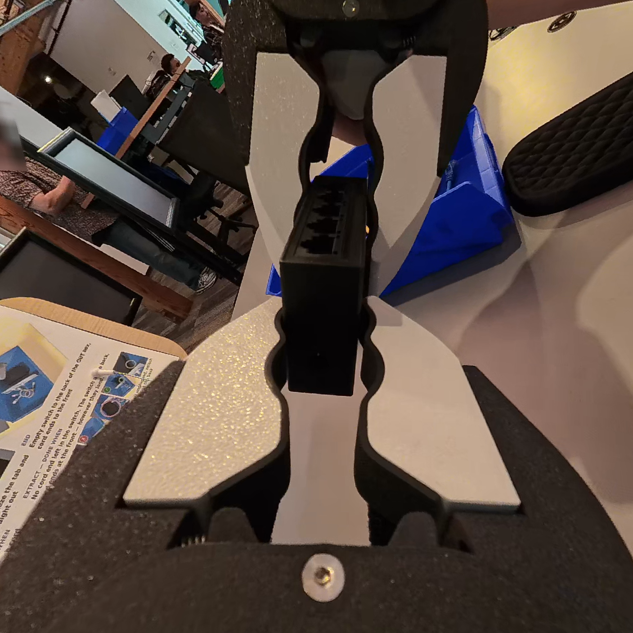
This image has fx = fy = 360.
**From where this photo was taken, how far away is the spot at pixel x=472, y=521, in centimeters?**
Roughly 5.9 centimeters from the viewpoint.

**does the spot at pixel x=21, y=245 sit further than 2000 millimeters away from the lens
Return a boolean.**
false

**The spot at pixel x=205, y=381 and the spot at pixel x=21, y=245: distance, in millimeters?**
Best guess: 1050 millimeters.

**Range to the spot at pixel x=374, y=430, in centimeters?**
Maybe 7.5 centimeters.

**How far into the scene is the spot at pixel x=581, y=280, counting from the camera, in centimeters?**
Somewhere near 30.9 centimeters.

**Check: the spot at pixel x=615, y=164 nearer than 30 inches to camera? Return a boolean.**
true

